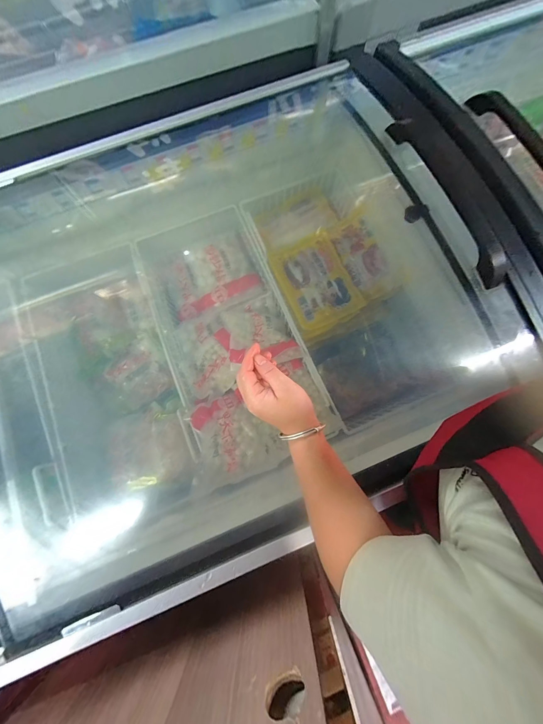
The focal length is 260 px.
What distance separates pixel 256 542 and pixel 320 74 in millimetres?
895

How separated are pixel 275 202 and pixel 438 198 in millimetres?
424

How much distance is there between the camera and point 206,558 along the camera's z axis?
0.36m

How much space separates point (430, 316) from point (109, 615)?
0.76 metres

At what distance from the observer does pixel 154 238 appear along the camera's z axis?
678 millimetres

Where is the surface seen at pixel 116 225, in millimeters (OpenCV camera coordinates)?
(-372, -327, 627)

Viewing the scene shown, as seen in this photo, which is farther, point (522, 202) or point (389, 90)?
point (389, 90)

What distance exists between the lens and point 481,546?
15.7cm

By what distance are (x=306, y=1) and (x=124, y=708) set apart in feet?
4.17

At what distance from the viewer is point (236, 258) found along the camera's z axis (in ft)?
2.56

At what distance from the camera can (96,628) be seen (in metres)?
0.35

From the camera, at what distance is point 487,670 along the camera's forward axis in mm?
121

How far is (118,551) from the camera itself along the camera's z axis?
44.1cm

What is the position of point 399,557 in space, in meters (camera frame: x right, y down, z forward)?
(0.105, 0.161, 0.215)

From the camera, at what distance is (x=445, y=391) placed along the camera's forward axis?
0.53 meters

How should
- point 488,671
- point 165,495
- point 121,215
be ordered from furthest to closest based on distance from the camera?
point 121,215 → point 165,495 → point 488,671

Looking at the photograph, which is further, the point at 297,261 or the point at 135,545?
the point at 297,261

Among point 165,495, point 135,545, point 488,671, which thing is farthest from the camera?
point 165,495

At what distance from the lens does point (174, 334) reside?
2.270ft

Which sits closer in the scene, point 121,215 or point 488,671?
point 488,671

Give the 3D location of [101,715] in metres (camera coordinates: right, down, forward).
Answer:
(-0.196, 0.406, 0.301)

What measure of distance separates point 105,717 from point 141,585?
11.6 cm

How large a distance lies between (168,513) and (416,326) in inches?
26.20
